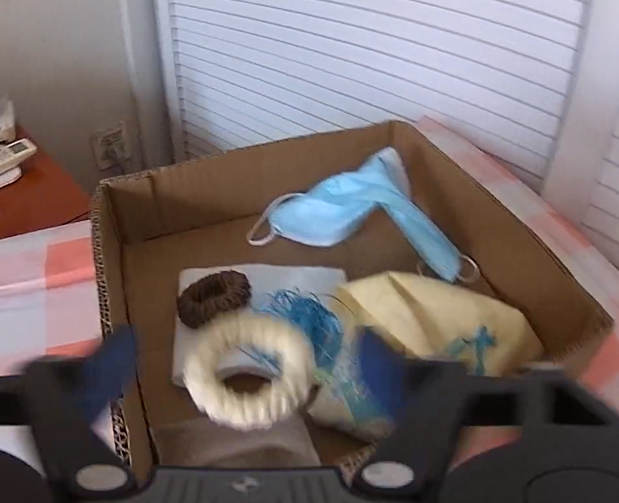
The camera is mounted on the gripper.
depth of the yellow cloth @ 440,323: 0.297 m
closer to viewer the grey cloth @ 243,447 vs the blue face mask @ 349,205: the grey cloth
the brown scrunchie @ 213,296 depth value: 0.300 m
